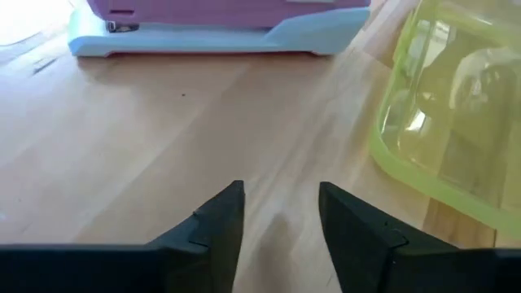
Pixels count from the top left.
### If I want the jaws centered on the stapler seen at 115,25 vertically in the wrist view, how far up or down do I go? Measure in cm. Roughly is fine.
In the gripper's frame, the stapler seen at 115,25 sits relative to its pointing line, up or down, at 7 cm up.

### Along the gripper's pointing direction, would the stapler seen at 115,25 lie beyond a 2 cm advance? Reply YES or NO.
YES

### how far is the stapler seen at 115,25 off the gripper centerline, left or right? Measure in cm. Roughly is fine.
The lateral move that lines the hand up with the stapler seen at 115,25 is 8 cm to the left.

